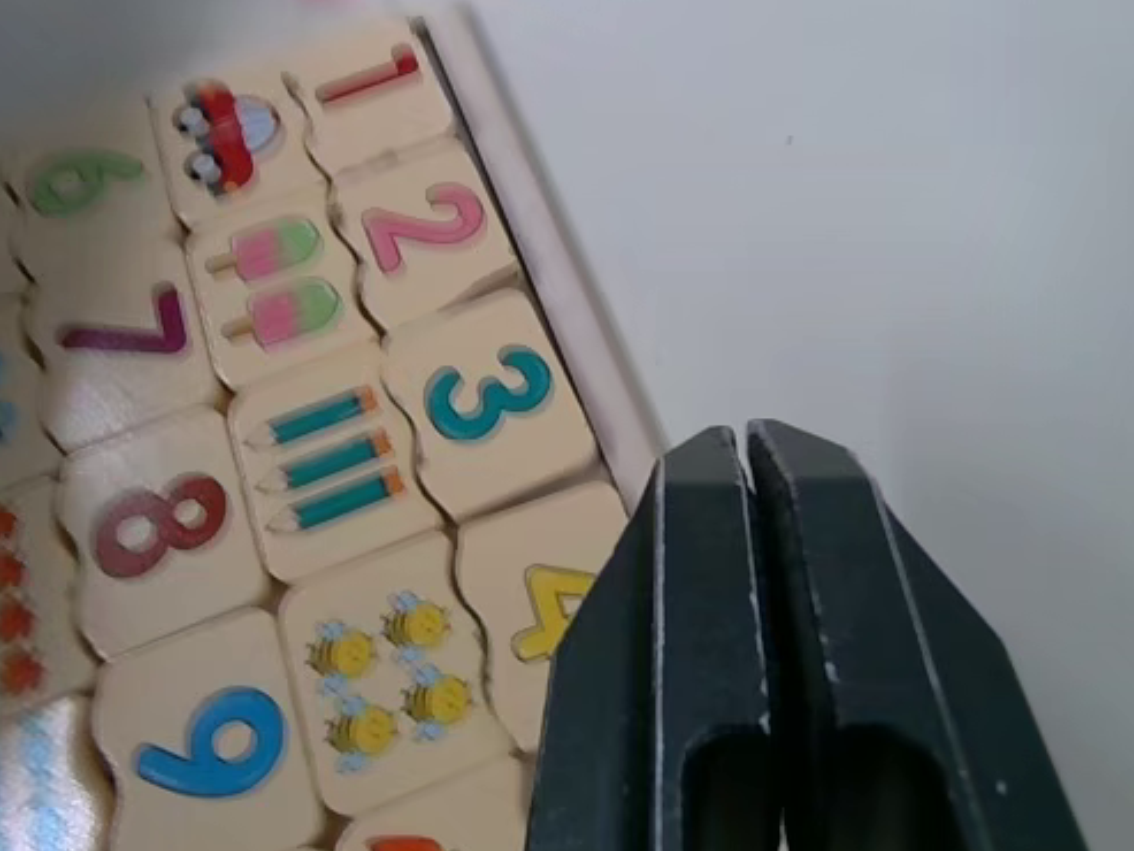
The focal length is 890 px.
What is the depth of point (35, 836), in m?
0.12
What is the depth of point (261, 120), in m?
0.17
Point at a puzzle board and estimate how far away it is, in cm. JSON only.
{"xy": [290, 442], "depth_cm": 14.6}
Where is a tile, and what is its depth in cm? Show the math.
Pixel: (198, 741)
Edges: (117, 780), (297, 734)
Span in the image = √((297 − 117)² + (780 − 734)²) = 186 px
Physical span ≈ 2.6 cm
Depth = focal length × physical span ÷ span in the image = 890 × 2.6 ÷ 186 = 12.4 cm
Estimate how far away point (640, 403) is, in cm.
15.0
